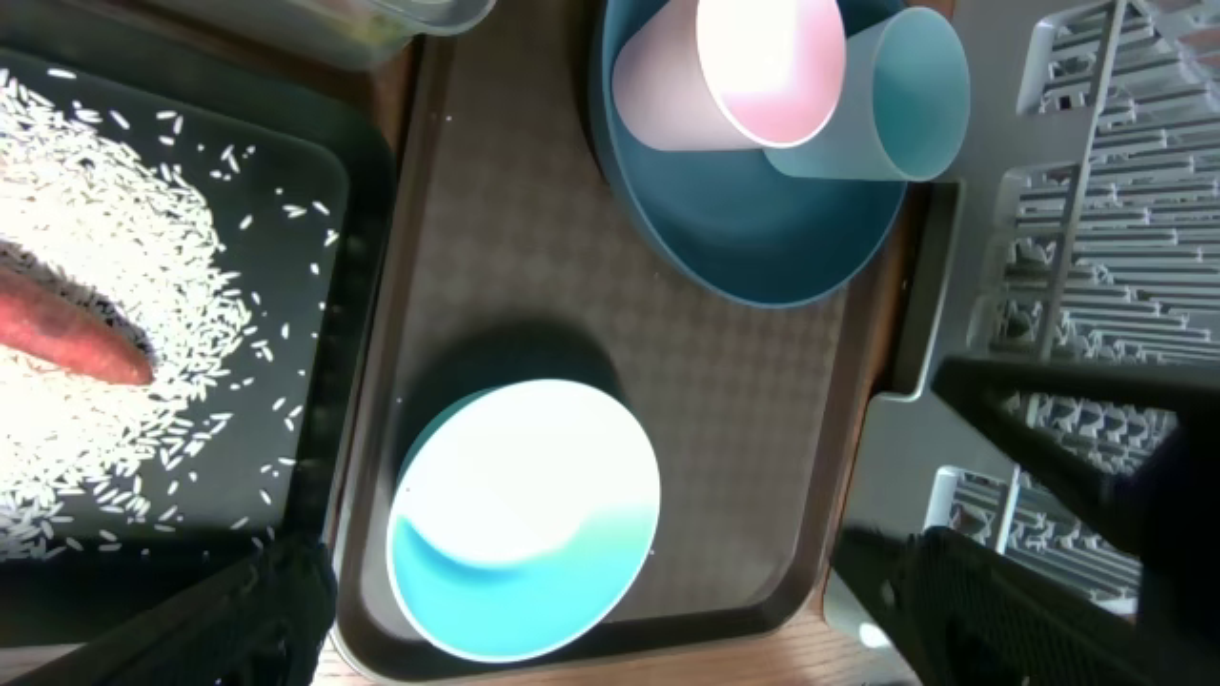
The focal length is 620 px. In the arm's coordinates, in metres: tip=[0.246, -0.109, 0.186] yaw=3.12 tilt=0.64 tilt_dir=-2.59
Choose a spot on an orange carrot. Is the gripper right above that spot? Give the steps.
Orange carrot: at (52, 330)
Spot straight below the gripper: (372, 377)
Offset right in the image ≈ -0.096 m
Offset up in the image ≈ 0.025 m
Image right, in the arm's axes = (cos(yaw), sin(yaw)) = (cos(3.12), sin(3.12)) = (-1.000, 0.022)
Image up, in the arm's axes = (-sin(yaw), cos(yaw)) = (-0.022, -1.000)
Move = offset right × image right + offset up × image up = -0.096 × (-1.000, 0.022) + 0.025 × (-0.022, -1.000) = (0.095, -0.027) m
Goal = tip + move = (0.246, -0.109) + (0.095, -0.027) = (0.341, -0.136) m
Length of the move = √(0.095² + (-0.027)²) = 0.099 m
Lined up (within 0.02 m)? 0.099 ≥ 0.02, so no
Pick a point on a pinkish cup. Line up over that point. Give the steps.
Pinkish cup: at (731, 67)
Spot straight below the gripper: (372, 377)
Offset right in the image ≈ 0.140 m
Offset up in the image ≈ 0.130 m
Image right, in the arm's axes = (cos(yaw), sin(yaw)) = (cos(3.12), sin(3.12)) = (-1.000, 0.022)
Image up, in the arm's axes = (-sin(yaw), cos(yaw)) = (-0.022, -1.000)
Move = offset right × image right + offset up × image up = 0.140 × (-1.000, 0.022) + 0.130 × (-0.022, -1.000) = (-0.143, -0.127) m
Goal = tip + move = (0.246, -0.109) + (-0.143, -0.127) = (0.103, -0.236) m
Length of the move = √((-0.143)² + (-0.127)²) = 0.191 m
Lined up before moving (within 0.02 m)? 0.191 ≥ 0.02, so no
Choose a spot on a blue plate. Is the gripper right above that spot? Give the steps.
Blue plate: at (769, 235)
Spot straight below the gripper: (372, 377)
Offset right in the image ≈ 0.213 m
Offset up in the image ≈ 0.064 m
Image right, in the arm's axes = (cos(yaw), sin(yaw)) = (cos(3.12), sin(3.12)) = (-1.000, 0.022)
Image up, in the arm's axes = (-sin(yaw), cos(yaw)) = (-0.022, -1.000)
Move = offset right × image right + offset up × image up = 0.213 × (-1.000, 0.022) + 0.064 × (-0.022, -1.000) = (-0.214, -0.059) m
Goal = tip + move = (0.246, -0.109) + (-0.214, -0.059) = (0.032, -0.168) m
Length of the move = √((-0.214)² + (-0.059)²) = 0.222 m
Lined up (within 0.02 m)? 0.222 ≥ 0.02, so no
